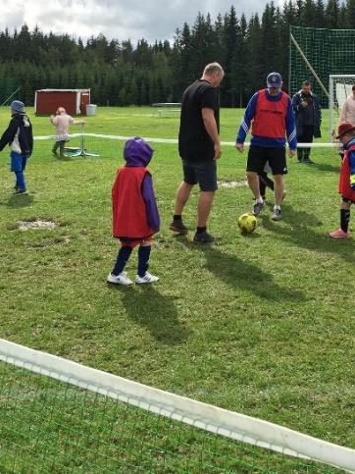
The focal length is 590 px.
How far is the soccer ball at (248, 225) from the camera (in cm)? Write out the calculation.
Opposite edges: (247, 213), (247, 234)
True span ≈ 28.5 cm
Span in the image = 234 − 213 = 21 px
Distance from the camera = focal length × true span / span in the image = 590 × 28.5 / 21 = 800.7 cm
